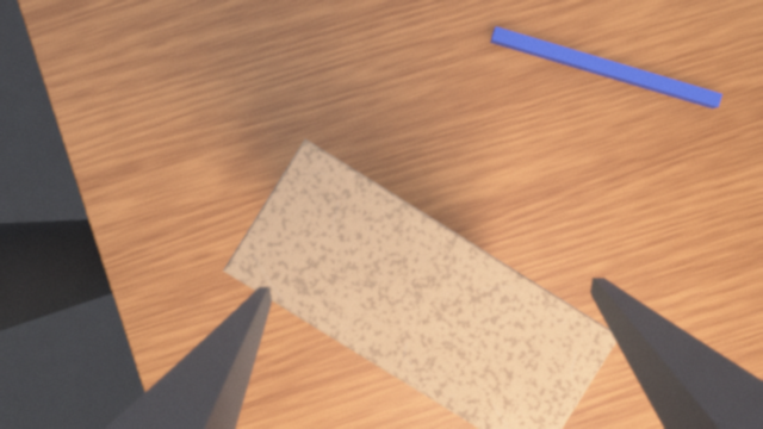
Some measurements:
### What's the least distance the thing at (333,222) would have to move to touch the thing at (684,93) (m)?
0.14

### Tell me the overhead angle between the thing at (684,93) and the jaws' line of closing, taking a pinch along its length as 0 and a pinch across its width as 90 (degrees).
18

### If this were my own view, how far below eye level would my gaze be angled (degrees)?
89

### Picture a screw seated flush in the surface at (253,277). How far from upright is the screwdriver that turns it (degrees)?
0

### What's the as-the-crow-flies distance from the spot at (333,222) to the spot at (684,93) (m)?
0.32

